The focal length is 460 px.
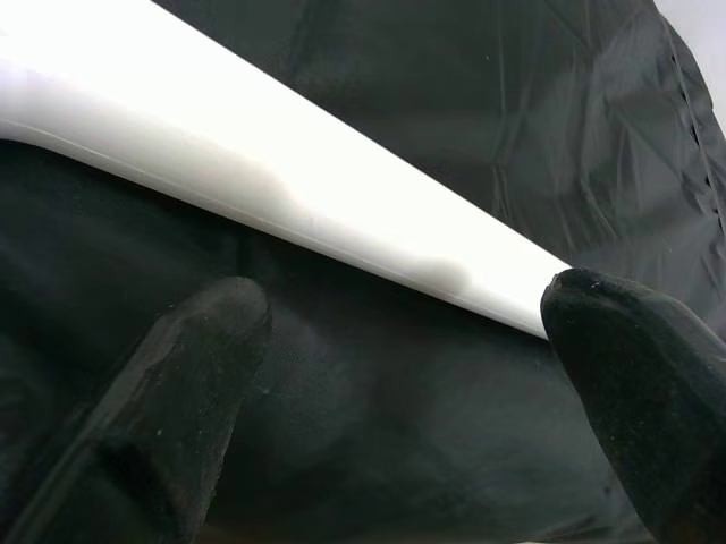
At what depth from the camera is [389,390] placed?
14.0 centimetres

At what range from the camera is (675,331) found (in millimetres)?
67

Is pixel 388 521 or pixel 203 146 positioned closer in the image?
pixel 203 146

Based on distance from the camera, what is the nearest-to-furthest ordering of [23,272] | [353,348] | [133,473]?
[133,473], [23,272], [353,348]

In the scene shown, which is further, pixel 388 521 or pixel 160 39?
pixel 388 521

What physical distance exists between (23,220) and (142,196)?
23mm

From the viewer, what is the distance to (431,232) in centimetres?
13.1

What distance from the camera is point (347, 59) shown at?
0.510 feet

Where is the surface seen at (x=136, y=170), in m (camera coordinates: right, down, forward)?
(-0.051, -0.021, 0.101)

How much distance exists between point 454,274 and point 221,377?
0.081m

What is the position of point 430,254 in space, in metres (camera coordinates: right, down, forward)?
(0.017, -0.004, 0.132)

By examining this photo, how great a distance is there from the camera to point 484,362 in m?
0.161

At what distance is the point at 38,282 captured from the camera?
9.2 centimetres

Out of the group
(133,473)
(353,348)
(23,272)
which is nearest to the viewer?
(133,473)

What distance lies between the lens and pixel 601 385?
0.259 ft

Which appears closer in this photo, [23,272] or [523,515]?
[23,272]

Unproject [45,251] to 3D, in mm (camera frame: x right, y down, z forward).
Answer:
(-67, -3, 94)

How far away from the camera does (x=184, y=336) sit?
70 mm

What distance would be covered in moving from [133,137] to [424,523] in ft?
0.441

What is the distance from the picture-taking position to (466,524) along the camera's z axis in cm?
15.2

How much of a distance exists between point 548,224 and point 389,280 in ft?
0.365

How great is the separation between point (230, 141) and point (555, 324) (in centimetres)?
7.9
